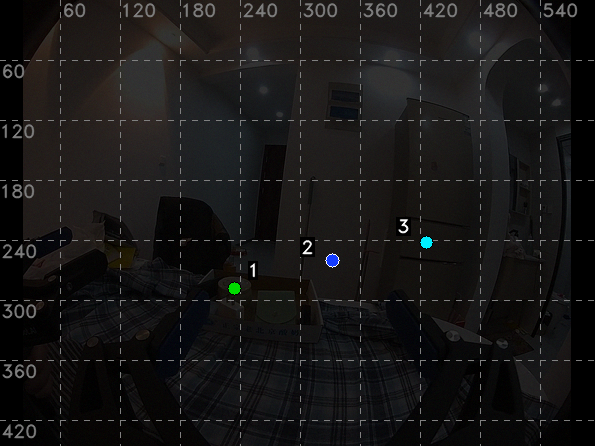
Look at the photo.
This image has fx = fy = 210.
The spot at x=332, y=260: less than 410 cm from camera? yes
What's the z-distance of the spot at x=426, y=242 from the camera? about 115.2 cm
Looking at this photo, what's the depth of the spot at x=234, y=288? about 38.6 cm
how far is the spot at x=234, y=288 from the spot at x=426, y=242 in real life about 121.6 cm
